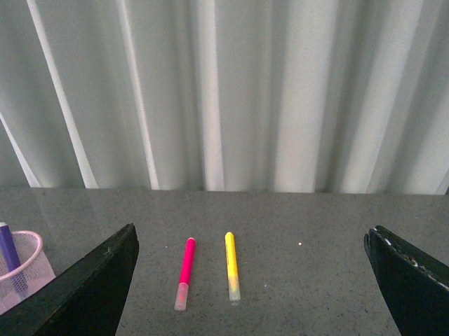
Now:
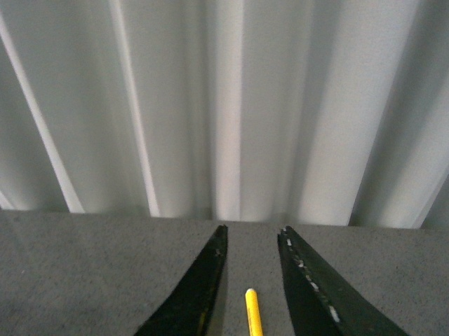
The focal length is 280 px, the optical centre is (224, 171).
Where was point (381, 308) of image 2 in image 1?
[330, 244]
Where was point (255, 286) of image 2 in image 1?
[233, 232]
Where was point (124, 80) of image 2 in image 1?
[130, 75]
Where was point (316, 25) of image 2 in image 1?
[273, 30]
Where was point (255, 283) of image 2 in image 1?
[233, 230]
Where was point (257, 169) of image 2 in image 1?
[235, 144]
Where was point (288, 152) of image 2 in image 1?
[262, 132]
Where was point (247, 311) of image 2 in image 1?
[225, 246]
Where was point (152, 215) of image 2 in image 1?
[153, 188]
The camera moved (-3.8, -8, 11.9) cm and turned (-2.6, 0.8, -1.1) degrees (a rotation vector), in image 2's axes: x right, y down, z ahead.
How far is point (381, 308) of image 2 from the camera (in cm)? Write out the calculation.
Same point in image 1: (330, 244)
Lens distortion: small
Corrected for the turn = (330, 244) rotated by (2.6, -0.8, 1.1) degrees = (323, 232)
Disparity in y = 232 - 308 = -76 px
Pixels from centre = 232 - 171 = 61 px
Depth = (focal length * move down - pixels from centre * move ahead) / disparity = (280 * (-8) - 61 * 11.9) / (-76) = (-2240 - 725.9) / (-76) = -2965.9 / (-76) = 39.0 cm
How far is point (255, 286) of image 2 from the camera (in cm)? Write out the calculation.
Same point in image 1: (233, 232)
Lens distortion: small
Corrected for the turn = (233, 232) rotated by (2.6, -0.8, 1.1) degrees = (228, 219)
Disparity in y = 219 - 286 = -67 px
Pixels from centre = 219 - 171 = 48 px
Depth = (focal length * move down - pixels from centre * move ahead) / disparity = (280 * (-8) - 48 * 11.9) / (-67) = (-2240 - 571.2) / (-67) = -2811.2 / (-67) = 42.0 cm
